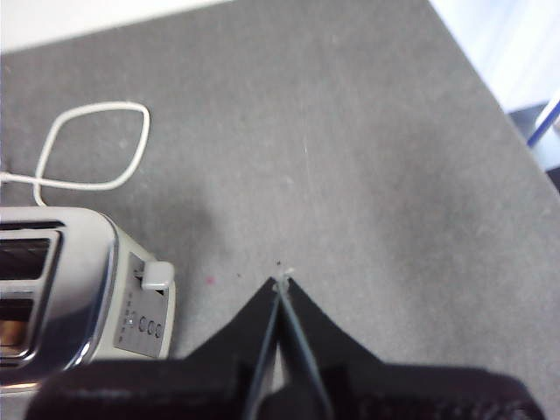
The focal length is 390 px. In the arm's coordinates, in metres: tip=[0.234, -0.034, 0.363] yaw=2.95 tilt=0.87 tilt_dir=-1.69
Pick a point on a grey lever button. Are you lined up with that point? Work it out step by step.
Grey lever button: pixel (155, 276)
Where the gripper would land if it went straight down: (311, 382)
Offset right in the picture ~ -0.140 m
Offset up in the picture ~ 0.079 m
Picture right, in the arm's axes = (cos(yaw), sin(yaw)) = (cos(2.95), sin(2.95)) = (-0.982, 0.190)
Picture up, in the arm's axes = (-sin(yaw), cos(yaw)) = (-0.190, -0.982)
Move = offset right * picture right + offset up * picture up = -0.140 * (-0.982, 0.190) + 0.079 * (-0.190, -0.982) = (0.122, -0.104) m
Target = tip + move = (0.234, -0.034) + (0.122, -0.104) = (0.356, -0.138) m
Length of the move = sqrt(0.122**2 + (-0.104)**2) = 0.160 m
Lined up (within 0.02 m)? 0.160 >= 0.02, so no
